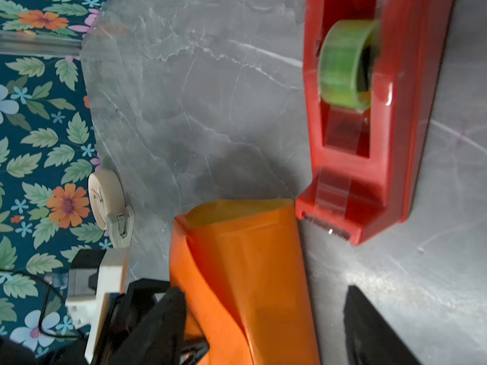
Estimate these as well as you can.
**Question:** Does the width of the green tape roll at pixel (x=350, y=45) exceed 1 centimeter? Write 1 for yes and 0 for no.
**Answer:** 1

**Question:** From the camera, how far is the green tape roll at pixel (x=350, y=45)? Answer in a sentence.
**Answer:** In camera coordinates, the green tape roll at pixel (x=350, y=45) has a depth of 12 centimeters.

